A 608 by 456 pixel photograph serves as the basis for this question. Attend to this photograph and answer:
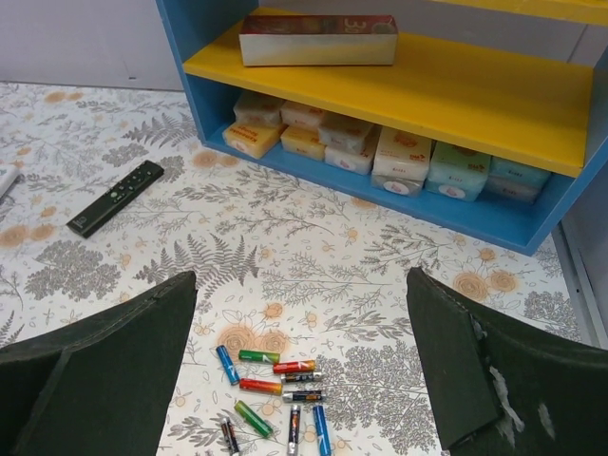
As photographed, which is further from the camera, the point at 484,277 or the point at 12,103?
the point at 12,103

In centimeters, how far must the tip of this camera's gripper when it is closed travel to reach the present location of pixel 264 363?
27.4

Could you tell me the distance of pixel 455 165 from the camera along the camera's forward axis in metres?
0.47

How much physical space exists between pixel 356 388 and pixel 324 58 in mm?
392

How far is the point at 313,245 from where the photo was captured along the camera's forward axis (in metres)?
0.48

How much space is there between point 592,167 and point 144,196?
0.55 m

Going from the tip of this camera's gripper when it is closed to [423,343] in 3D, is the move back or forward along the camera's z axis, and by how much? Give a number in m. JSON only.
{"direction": "back", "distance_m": 0.020}

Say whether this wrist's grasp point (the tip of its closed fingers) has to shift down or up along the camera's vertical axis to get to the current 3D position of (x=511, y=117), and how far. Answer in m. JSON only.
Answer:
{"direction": "up", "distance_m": 0.145}

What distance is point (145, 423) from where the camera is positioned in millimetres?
103

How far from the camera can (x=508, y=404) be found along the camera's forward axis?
7.5 centimetres

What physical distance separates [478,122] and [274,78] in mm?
248

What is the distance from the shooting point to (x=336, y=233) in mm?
496

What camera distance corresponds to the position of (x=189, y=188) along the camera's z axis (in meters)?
0.56

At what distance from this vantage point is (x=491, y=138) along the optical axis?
1.265ft

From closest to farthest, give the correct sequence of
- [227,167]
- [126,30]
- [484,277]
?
[484,277] → [227,167] → [126,30]

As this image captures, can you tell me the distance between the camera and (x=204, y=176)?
0.57m

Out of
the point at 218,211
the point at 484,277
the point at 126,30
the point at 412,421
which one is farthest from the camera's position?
the point at 126,30

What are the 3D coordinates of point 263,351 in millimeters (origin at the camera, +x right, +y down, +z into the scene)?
(-44, 128, 403)

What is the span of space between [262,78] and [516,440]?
1.548ft

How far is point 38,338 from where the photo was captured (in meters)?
0.08

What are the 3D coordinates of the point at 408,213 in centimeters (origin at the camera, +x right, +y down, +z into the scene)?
(14.2, -2.6, 50.5)

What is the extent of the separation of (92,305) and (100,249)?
85 mm

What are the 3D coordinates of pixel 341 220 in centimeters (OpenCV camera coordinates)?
(5.0, -1.5, 50.8)

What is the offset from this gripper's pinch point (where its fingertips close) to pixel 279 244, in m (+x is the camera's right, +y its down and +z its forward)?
(-0.031, -0.003, 0.339)

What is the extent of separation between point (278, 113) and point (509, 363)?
0.53 m

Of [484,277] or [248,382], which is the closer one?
[248,382]

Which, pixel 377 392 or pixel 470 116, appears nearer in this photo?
pixel 377 392
